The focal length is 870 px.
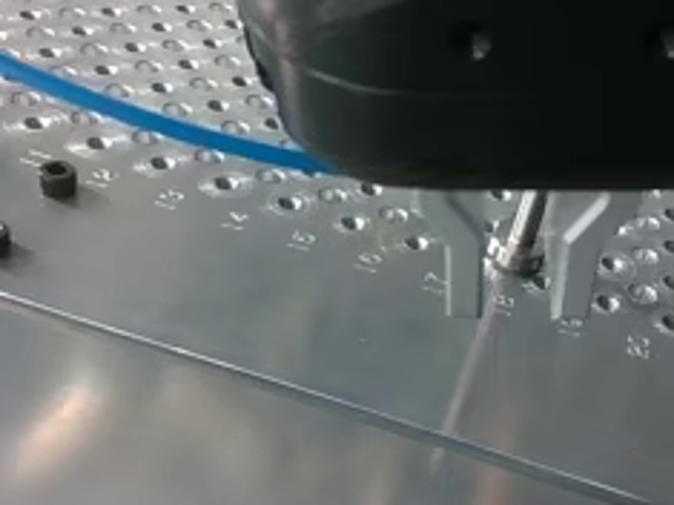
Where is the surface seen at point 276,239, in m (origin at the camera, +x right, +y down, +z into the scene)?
(-0.017, -0.004, 0.251)

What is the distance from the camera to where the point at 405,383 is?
214mm

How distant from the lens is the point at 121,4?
0.347 metres

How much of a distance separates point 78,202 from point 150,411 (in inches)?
3.06

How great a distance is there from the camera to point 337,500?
0.186 meters

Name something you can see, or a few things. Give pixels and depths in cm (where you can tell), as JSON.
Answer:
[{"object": "blue cable", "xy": [50, 87]}, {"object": "thin post", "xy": [523, 245], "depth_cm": 25.5}]

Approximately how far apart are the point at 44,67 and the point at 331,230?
116 millimetres

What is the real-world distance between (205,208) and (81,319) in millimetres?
54

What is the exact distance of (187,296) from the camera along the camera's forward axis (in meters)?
0.228

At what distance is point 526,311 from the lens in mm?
242

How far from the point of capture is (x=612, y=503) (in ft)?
0.638

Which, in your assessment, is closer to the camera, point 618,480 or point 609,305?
point 618,480

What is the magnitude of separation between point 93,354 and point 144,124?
94mm

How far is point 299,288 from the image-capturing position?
0.236 meters

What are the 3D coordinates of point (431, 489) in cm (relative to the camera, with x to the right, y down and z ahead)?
(2.1, 5.2, 19.1)

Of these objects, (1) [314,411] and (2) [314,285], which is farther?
(2) [314,285]

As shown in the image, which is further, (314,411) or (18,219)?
(18,219)

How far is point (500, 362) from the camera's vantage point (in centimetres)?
22.5
